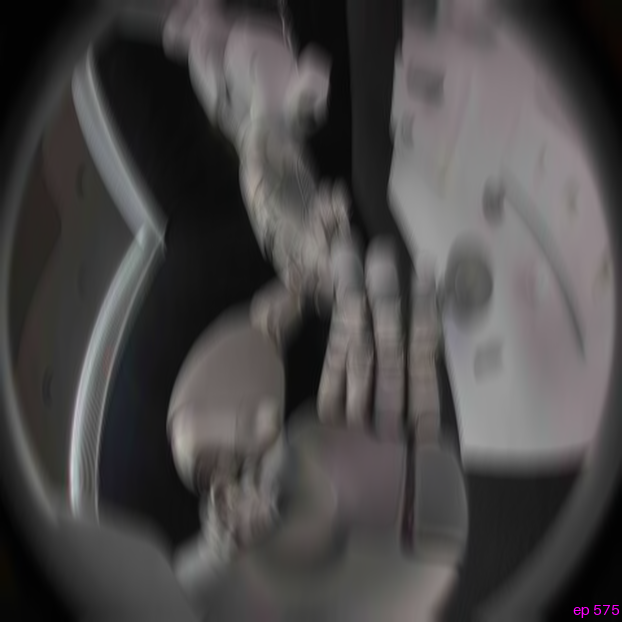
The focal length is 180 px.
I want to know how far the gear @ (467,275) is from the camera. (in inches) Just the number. 5.1
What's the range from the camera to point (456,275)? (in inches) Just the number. 5.5
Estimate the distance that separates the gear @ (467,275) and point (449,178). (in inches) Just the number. 3.5
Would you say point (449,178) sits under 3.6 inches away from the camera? no
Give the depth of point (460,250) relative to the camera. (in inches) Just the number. 5.3
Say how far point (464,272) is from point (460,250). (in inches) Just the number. 0.7
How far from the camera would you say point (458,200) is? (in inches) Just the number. 5.2
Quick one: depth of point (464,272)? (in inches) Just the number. 5.2
